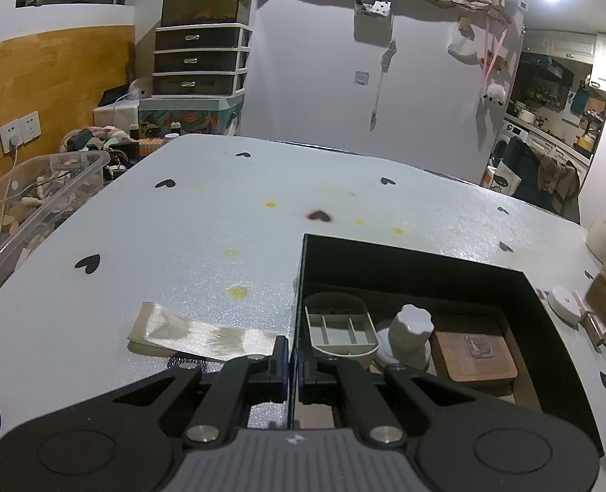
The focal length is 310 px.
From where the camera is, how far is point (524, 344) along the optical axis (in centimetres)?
20.8

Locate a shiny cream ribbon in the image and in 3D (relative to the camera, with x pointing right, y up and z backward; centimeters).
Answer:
(199, 336), at (-7.5, -6.5, -21.2)

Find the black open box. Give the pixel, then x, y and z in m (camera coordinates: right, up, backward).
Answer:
[420, 265], at (0.092, -0.014, -0.231)

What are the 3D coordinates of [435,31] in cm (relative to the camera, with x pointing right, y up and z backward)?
(54.3, 89.2, -96.5)

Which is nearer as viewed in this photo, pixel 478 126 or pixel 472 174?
pixel 478 126

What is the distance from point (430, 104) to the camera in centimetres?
115.4

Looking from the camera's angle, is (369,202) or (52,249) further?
(369,202)

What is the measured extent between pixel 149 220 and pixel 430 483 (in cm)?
36.1

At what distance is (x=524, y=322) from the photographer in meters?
0.21

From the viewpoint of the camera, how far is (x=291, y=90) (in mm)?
1193

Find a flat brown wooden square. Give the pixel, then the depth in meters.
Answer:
[474, 354], 0.212 meters

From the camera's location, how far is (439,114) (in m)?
1.18

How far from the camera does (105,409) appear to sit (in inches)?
2.24

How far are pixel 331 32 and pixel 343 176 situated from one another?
3.023 feet

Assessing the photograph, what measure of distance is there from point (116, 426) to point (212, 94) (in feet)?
3.81

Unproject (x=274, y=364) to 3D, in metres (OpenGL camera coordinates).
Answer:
(-0.009, -0.040, -0.099)

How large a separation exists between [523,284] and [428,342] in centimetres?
10.5

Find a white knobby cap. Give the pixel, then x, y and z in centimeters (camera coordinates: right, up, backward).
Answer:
(412, 334), at (7.7, -6.0, -20.1)

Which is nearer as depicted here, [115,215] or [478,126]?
[115,215]

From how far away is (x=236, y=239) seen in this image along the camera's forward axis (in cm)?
32.1

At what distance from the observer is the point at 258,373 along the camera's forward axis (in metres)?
0.09
